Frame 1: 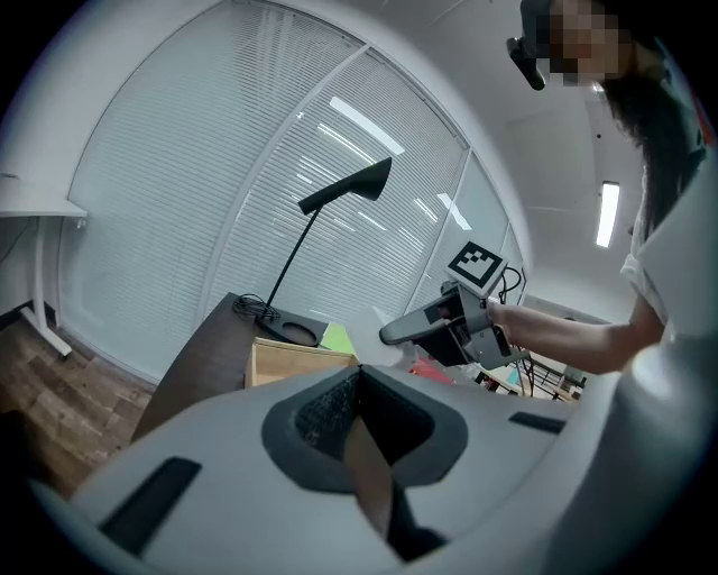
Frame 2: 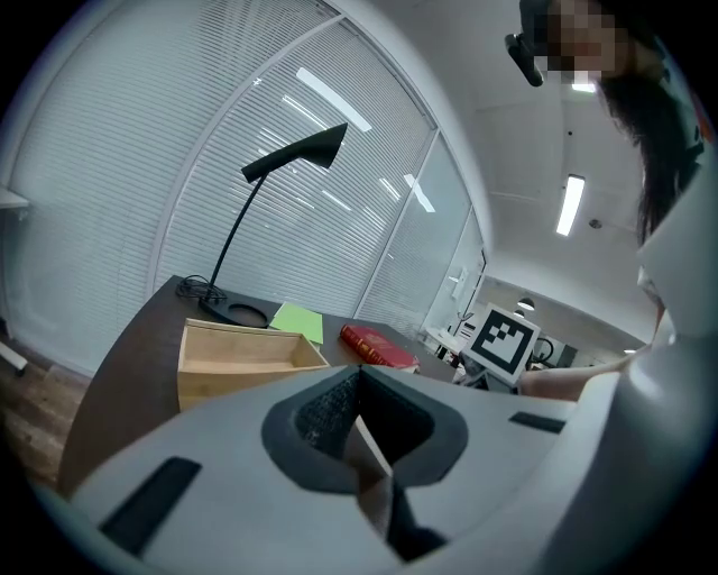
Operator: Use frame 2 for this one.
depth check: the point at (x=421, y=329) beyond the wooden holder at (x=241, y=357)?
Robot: yes
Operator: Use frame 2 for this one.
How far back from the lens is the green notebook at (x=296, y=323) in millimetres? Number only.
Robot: 501
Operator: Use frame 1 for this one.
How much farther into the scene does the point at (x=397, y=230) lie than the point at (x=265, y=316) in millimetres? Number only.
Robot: 458
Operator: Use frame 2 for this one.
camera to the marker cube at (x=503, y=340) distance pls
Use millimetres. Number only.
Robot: 135
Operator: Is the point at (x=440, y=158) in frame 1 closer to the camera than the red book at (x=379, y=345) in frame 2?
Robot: no
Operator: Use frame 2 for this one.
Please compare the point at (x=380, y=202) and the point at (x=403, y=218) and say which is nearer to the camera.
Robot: point at (x=380, y=202)
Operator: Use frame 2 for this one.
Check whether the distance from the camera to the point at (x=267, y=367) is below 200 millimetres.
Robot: no
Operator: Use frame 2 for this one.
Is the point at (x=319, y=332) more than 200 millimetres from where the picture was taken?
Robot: yes
